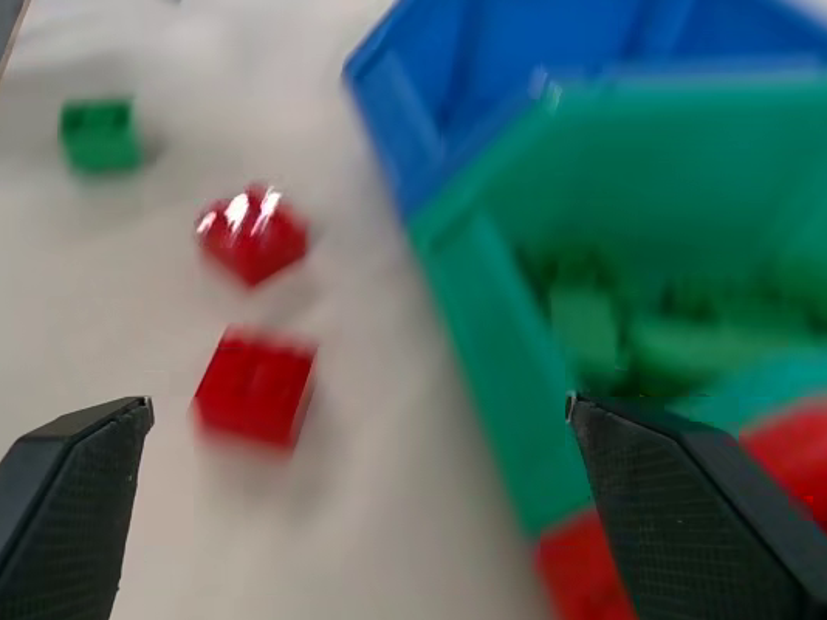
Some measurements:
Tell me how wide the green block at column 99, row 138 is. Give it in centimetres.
3.2 centimetres

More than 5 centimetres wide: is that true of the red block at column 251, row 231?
No

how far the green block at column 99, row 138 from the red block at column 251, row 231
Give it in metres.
0.092 metres

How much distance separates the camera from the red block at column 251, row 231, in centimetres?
23.7 centimetres

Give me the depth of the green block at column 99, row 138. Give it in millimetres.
269 millimetres

